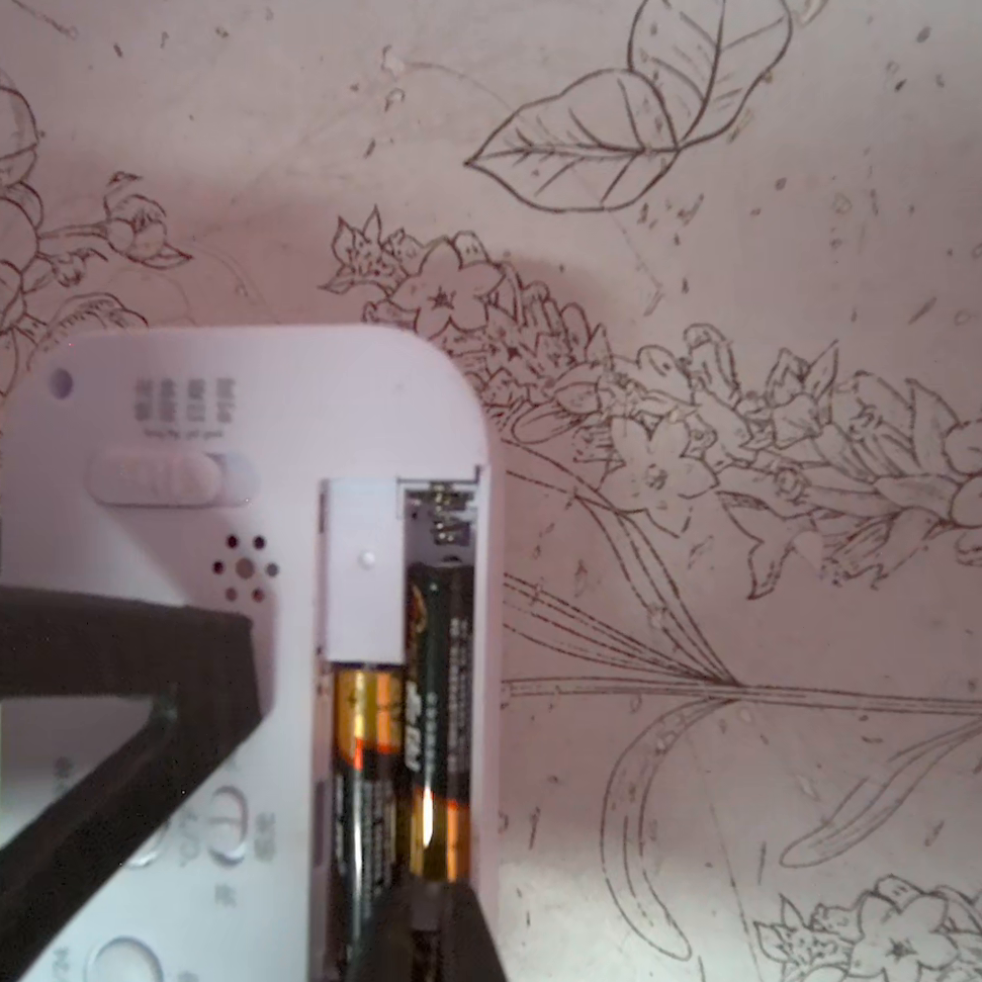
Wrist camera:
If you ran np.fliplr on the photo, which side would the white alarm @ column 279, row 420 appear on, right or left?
right

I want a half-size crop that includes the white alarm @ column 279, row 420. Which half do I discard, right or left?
right

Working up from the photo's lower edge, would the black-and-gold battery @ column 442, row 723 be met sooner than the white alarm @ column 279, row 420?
yes

